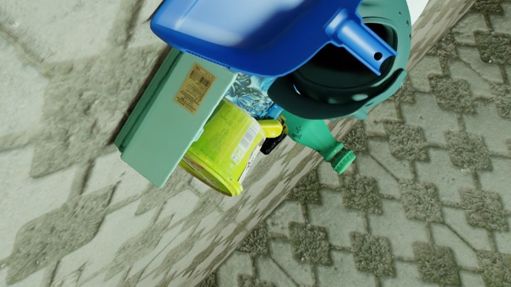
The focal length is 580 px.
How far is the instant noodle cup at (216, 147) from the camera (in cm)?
81.8
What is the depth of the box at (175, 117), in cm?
70.4
